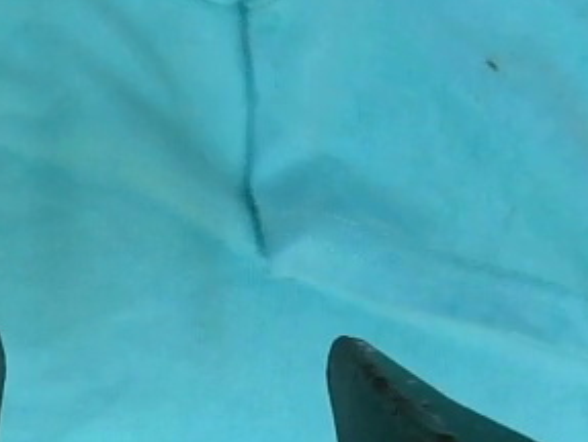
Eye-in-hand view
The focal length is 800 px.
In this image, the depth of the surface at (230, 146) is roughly 0.223 m.
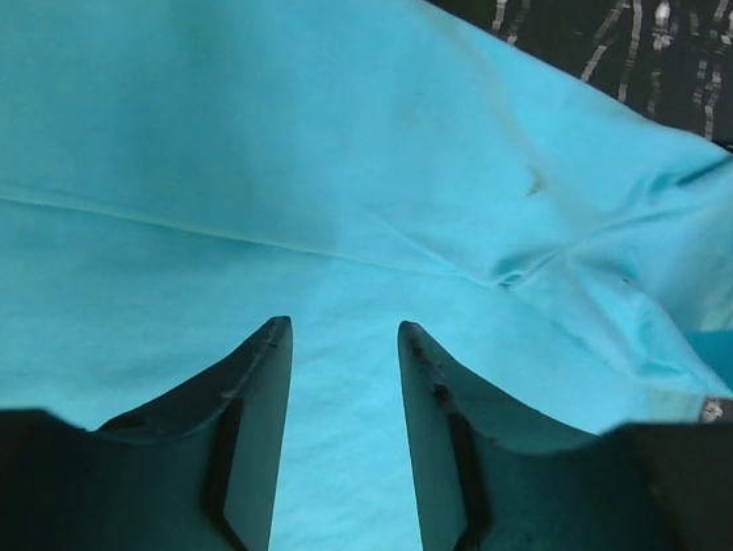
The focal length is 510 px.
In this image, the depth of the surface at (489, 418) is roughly 0.078 m.
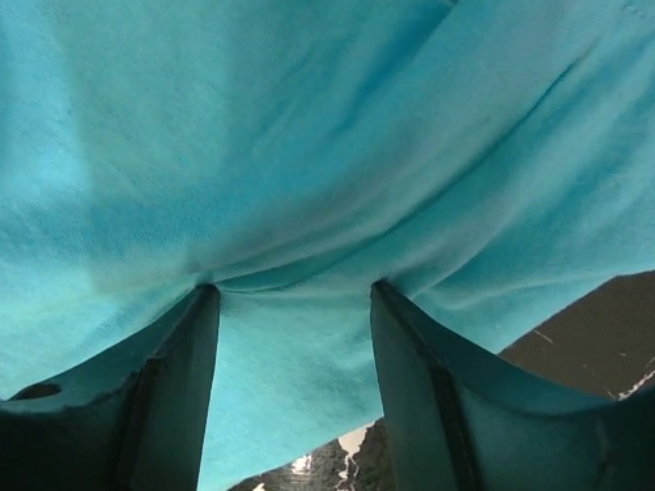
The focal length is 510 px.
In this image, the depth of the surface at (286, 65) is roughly 0.117 m.
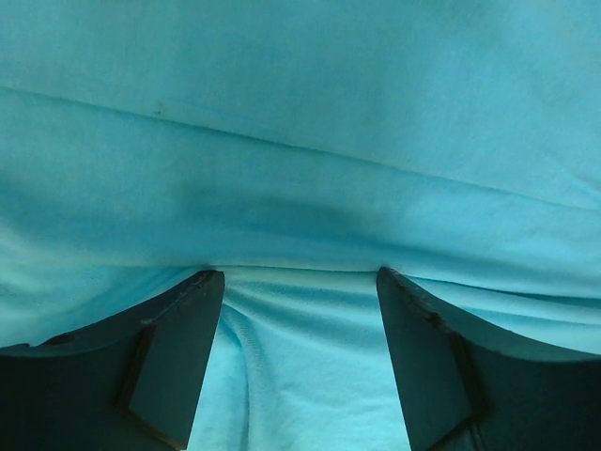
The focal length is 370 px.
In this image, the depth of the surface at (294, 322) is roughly 0.163 m.
